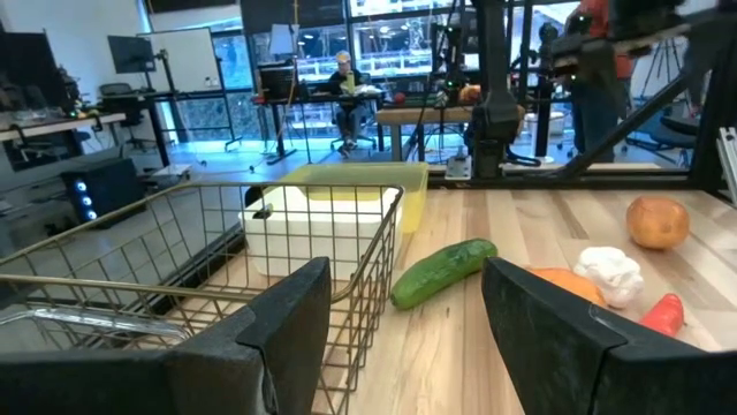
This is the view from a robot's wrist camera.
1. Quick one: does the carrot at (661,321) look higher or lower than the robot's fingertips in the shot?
Lower.
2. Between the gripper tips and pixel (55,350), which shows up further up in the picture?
The gripper tips.
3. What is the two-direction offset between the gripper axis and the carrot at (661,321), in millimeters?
Right: 236 millimeters, down: 140 millimeters.
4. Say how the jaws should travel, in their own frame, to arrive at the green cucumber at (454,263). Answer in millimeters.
Right: 81 millimeters, down: 142 millimeters, forward: 275 millimeters.
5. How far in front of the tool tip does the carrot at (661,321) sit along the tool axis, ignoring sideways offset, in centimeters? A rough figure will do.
Around 17 centimeters.
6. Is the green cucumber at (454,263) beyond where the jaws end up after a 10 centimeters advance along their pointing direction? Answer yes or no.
Yes.
